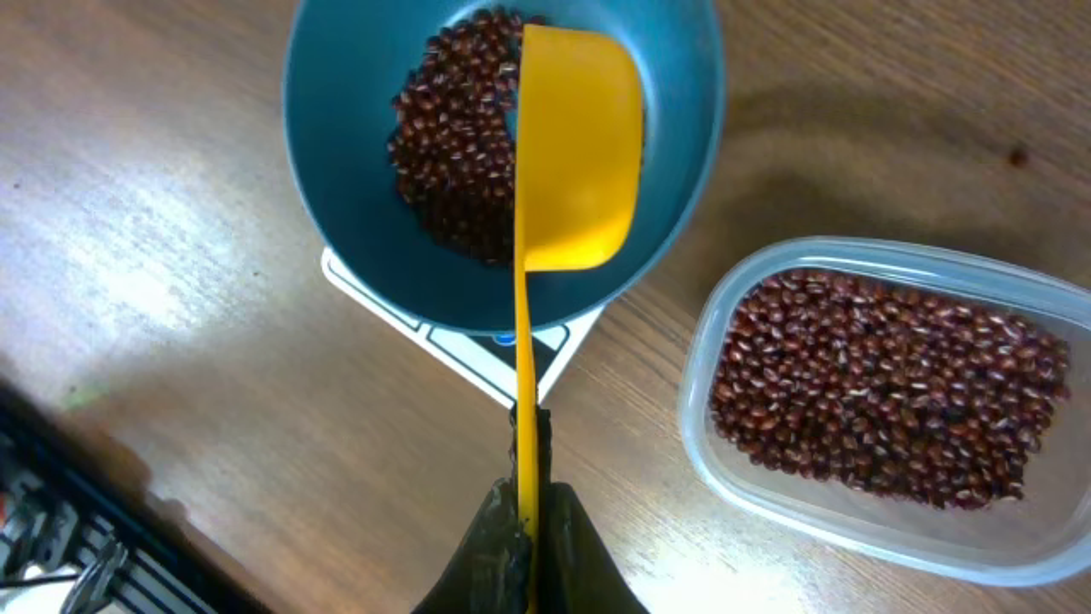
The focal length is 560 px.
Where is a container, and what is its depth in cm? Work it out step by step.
Position in the image: (1010, 544)
Edge pixels: (868, 554), (933, 250)
Size in pixels = √((933 - 868)² + (554 - 250)²) = 311 px
Real size ≈ 12.1 cm
Depth = focal length · real size / size in pixels = 560 · 12.1 / 311 = 21.8 cm
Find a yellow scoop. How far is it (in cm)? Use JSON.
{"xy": [582, 101], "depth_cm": 12.5}
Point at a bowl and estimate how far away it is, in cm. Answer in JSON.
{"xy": [358, 40], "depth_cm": 23.5}
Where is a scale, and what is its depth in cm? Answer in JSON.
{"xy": [479, 357], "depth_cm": 30.8}
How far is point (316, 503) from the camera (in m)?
0.373
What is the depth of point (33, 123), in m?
0.378
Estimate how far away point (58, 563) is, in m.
0.398
